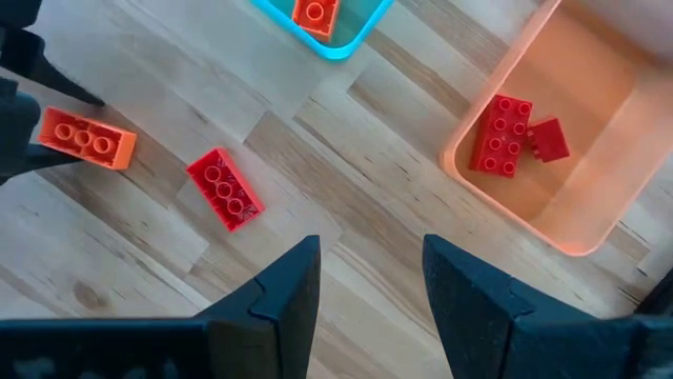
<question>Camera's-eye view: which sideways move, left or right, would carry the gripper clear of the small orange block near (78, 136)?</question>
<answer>right</answer>
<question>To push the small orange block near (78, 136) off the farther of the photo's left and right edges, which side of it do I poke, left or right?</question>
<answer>left</answer>
